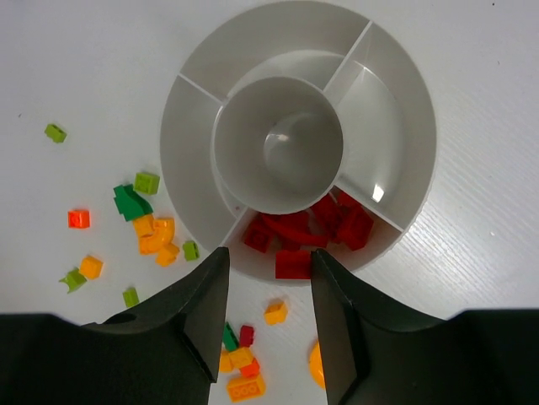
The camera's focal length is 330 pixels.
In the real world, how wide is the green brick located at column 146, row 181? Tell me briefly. Something like 0.019 m.
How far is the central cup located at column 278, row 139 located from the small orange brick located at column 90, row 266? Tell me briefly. I'd say 0.216 m.
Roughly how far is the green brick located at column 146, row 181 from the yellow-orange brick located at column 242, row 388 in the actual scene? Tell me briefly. Around 0.201 m.
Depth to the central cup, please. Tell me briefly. Roughly 0.243 m.
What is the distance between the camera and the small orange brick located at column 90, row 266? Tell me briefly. Somewhere near 0.310 m.
